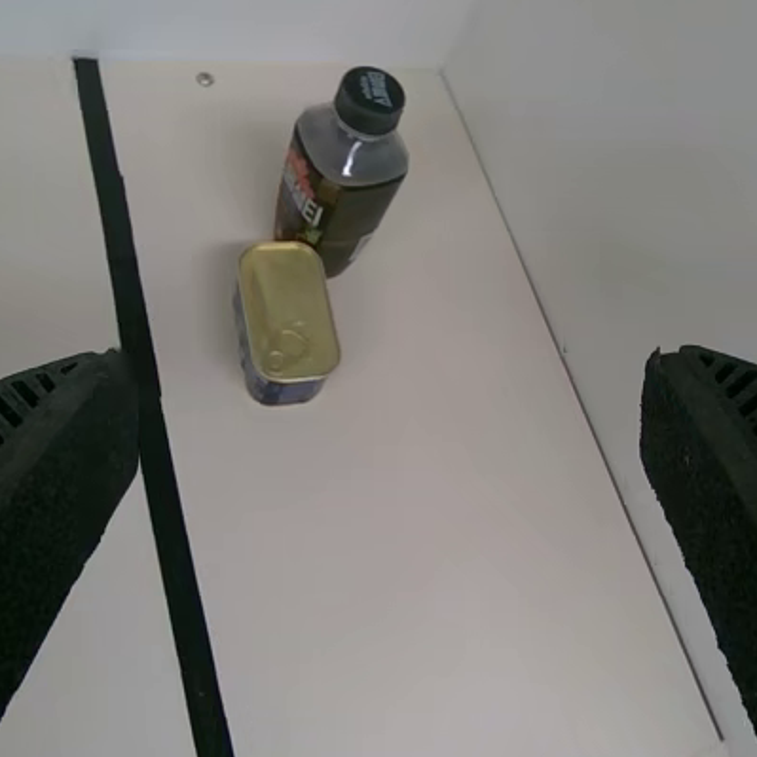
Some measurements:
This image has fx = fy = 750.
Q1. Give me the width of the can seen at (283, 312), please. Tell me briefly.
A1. Something like 5.8 centimetres.

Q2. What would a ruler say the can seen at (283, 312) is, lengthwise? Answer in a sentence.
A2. My estimate is 10.6 centimetres.

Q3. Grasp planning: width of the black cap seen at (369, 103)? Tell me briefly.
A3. Something like 3.9 centimetres.

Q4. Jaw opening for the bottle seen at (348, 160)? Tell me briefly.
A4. 7.0 centimetres wide.

